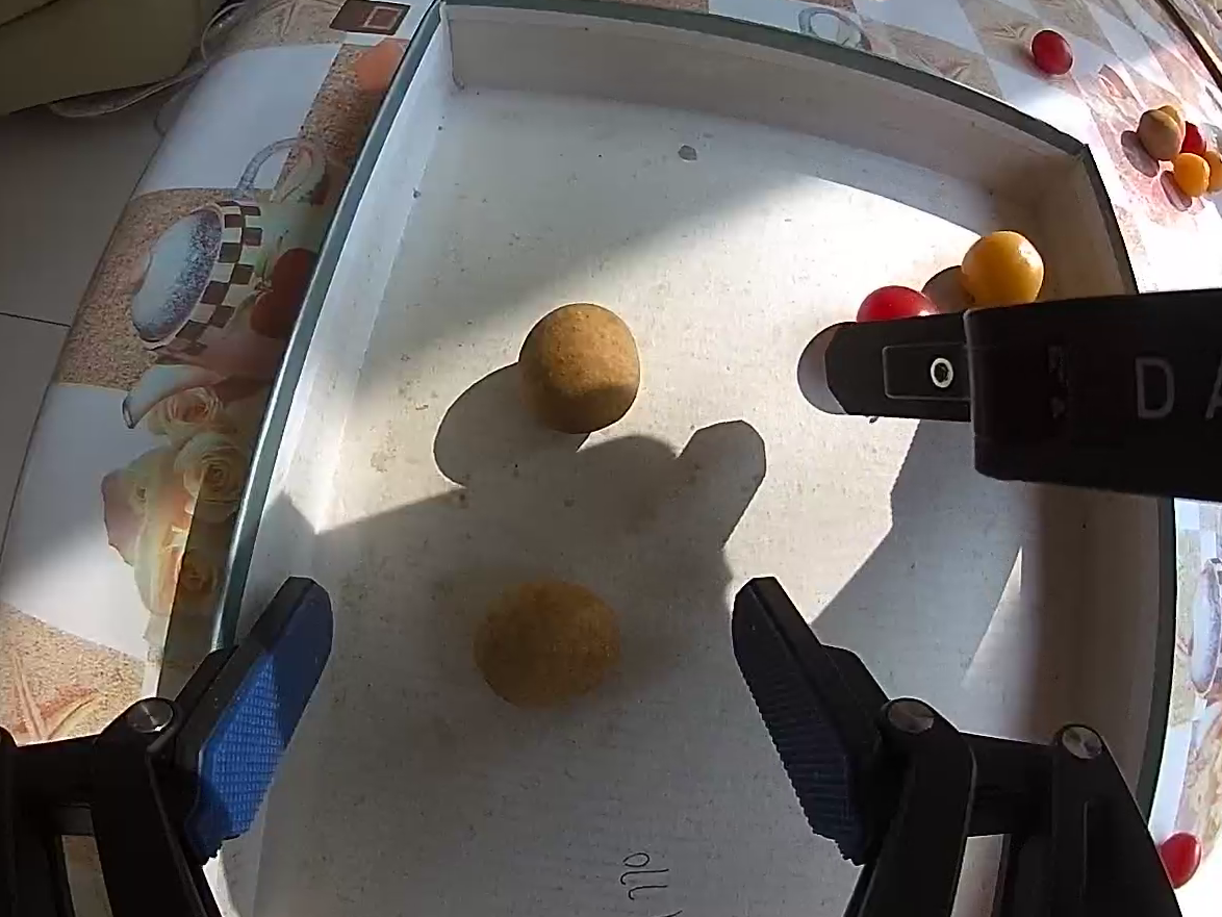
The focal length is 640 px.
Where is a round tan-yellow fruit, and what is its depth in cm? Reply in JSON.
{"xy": [545, 645], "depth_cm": 10.7}
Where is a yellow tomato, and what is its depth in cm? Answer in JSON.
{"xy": [1002, 269], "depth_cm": 13.5}
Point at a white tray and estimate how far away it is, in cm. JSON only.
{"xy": [430, 889], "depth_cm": 11.1}
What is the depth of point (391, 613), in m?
0.13
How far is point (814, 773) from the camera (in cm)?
7.3
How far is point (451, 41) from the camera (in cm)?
16.6
